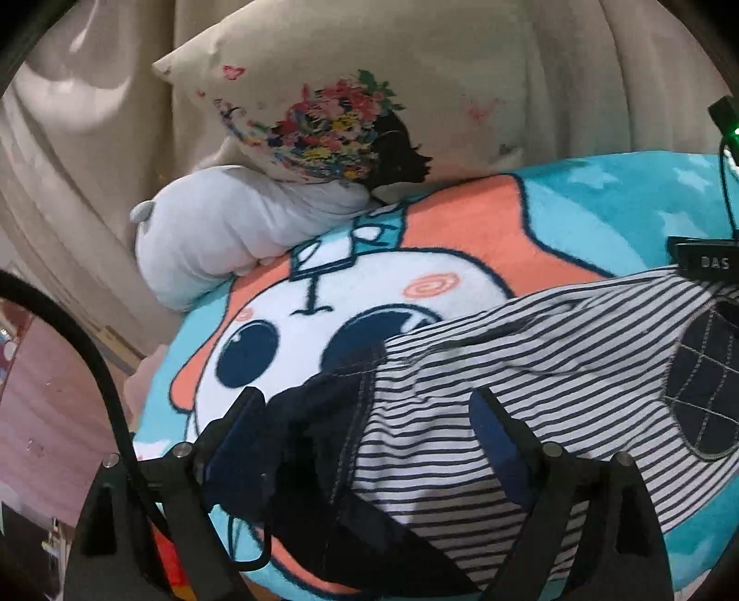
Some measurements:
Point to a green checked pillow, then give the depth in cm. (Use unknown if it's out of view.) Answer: unknown
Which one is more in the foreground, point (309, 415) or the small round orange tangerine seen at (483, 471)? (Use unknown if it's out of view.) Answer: unknown
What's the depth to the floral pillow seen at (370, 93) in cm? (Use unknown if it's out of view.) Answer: 19 centimeters.
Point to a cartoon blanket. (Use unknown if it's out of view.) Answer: (416, 278)
